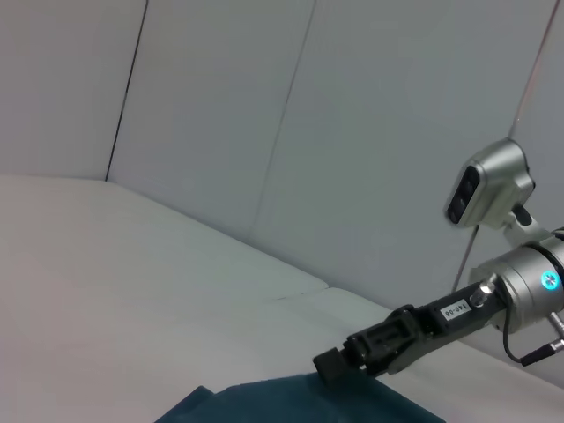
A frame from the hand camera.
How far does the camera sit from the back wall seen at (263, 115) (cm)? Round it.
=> roughly 101 cm
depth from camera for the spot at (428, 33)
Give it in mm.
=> roughly 853 mm
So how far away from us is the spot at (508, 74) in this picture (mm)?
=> roughly 797 mm
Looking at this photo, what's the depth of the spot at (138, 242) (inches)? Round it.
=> roughly 33 in
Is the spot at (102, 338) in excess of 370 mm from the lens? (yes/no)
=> yes
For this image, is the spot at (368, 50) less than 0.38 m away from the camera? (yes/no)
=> no
